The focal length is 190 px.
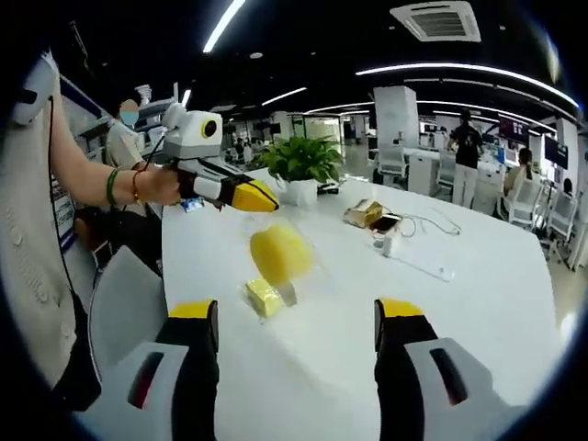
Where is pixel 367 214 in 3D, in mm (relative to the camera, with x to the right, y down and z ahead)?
(258, -10, 650)

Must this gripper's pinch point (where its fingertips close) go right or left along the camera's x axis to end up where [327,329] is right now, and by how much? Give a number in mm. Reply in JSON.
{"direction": "right", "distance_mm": 51}

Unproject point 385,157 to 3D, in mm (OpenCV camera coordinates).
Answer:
(1632, -1080, 3112)

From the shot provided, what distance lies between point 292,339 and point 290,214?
585 mm

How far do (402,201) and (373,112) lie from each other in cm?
531.5

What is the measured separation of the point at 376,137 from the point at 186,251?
568.9cm

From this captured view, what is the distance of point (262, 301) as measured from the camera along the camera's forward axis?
36.1cm

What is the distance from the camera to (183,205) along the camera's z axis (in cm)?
112.9

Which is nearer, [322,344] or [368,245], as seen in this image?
[322,344]

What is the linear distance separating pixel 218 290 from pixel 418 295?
0.485m

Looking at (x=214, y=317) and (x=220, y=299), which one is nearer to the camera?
(x=214, y=317)

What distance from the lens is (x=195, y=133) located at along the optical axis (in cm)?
20.4

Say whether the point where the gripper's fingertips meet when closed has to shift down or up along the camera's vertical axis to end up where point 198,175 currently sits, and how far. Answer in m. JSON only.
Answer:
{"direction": "up", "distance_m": 0.103}

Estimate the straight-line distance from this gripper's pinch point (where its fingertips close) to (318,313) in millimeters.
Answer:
276

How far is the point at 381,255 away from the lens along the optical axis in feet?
1.668

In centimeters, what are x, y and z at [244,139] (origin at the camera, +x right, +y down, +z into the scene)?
(-159.4, -250.0, 570.1)

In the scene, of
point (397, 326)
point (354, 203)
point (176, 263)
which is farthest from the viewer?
point (354, 203)

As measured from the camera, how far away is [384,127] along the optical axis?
4.651 metres

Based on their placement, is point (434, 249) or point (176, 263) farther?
point (176, 263)

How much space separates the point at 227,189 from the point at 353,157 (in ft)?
18.451

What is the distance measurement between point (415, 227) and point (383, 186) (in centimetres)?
54.1

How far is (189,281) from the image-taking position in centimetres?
47.6

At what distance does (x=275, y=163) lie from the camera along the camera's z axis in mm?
845

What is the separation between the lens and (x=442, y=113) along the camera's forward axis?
12.824ft

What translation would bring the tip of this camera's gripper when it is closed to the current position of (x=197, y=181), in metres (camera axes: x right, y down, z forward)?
(-0.123, -0.097, 0.072)

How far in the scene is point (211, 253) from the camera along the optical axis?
2.006ft

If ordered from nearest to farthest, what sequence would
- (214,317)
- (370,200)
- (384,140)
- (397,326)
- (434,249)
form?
(397,326), (214,317), (434,249), (370,200), (384,140)
